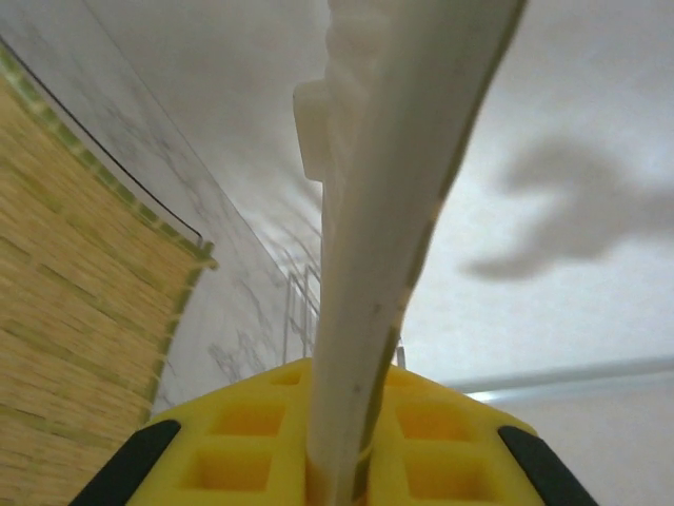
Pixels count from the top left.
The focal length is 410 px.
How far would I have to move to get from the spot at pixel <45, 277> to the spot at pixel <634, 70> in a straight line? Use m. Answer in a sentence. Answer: The distance from the spot at pixel <45, 277> to the spot at pixel <634, 70> is 0.440 m.
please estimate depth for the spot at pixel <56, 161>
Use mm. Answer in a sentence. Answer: In camera coordinates, the spot at pixel <56, 161> has a depth of 229 mm.
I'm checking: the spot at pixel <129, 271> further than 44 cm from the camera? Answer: no
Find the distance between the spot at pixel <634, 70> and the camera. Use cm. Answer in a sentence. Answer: The spot at pixel <634, 70> sits 33.0 cm from the camera.
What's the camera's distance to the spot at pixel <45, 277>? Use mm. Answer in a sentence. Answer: Measured from the camera, the spot at pixel <45, 277> is 213 mm away.
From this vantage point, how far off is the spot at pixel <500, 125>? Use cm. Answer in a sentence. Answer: The depth of the spot at pixel <500, 125> is 37.4 cm.
